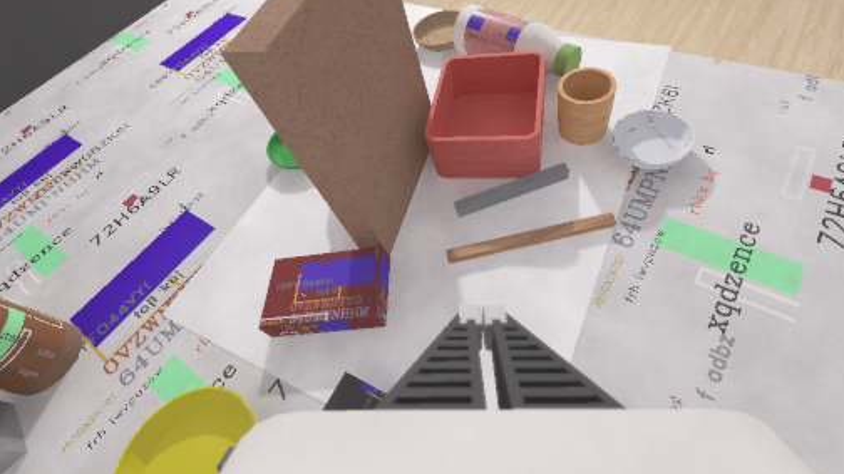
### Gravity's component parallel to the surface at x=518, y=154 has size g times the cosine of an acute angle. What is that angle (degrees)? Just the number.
0

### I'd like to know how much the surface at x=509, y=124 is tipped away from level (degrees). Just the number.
0

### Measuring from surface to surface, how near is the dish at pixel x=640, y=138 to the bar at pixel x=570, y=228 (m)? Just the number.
0.05

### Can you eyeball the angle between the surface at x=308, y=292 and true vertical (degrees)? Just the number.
90

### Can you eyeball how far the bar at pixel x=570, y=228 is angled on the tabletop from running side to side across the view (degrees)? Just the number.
6

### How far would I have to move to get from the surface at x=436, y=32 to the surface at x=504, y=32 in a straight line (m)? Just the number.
0.13

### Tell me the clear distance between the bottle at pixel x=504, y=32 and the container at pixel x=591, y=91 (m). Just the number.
0.03

